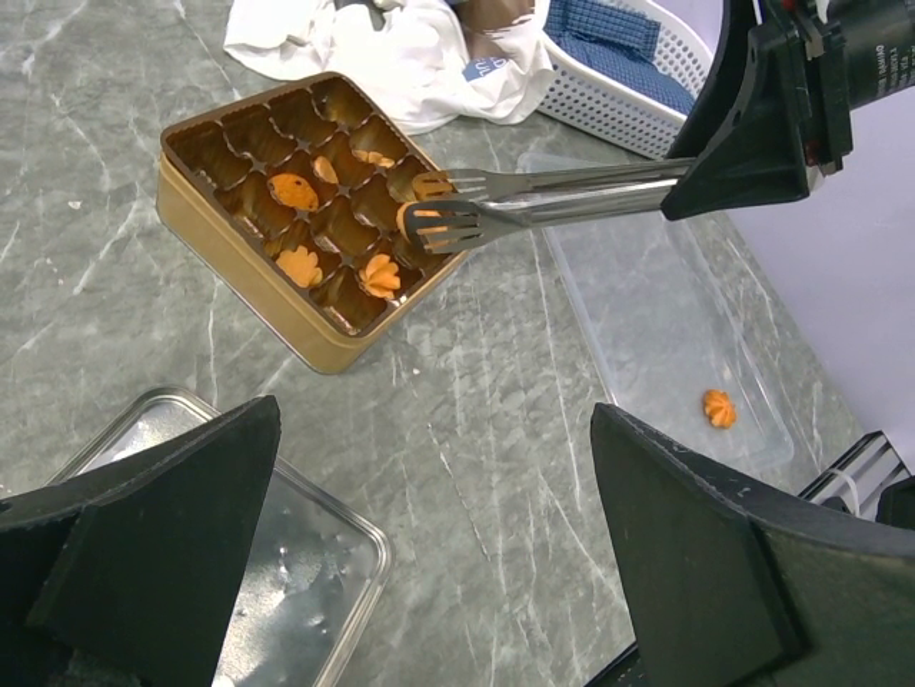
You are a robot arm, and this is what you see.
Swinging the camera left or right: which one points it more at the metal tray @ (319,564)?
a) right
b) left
b) left
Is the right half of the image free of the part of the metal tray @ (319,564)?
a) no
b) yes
b) yes
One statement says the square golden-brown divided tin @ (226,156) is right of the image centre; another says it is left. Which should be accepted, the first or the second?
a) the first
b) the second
b) the second
